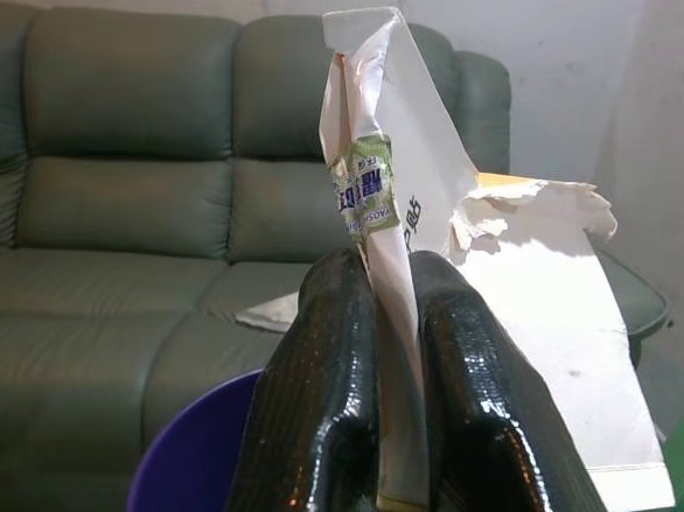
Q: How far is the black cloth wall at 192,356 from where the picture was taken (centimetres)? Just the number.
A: Not found.
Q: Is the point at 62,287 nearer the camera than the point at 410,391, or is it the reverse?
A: point at 410,391
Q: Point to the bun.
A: Can't see any bun.
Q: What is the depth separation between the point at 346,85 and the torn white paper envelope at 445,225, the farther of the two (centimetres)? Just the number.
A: 6.8
